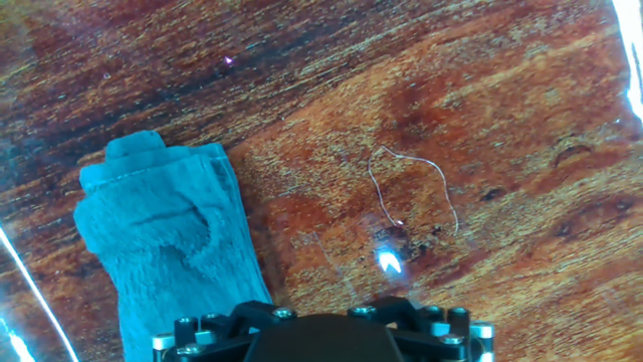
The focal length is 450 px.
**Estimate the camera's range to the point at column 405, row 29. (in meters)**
0.376m

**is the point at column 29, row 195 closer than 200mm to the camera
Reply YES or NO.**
NO

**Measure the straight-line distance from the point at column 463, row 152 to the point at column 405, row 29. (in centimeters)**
11.3cm

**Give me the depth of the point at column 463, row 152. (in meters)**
0.388m

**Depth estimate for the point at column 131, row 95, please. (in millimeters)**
374mm

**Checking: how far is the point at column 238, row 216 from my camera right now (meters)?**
0.374m

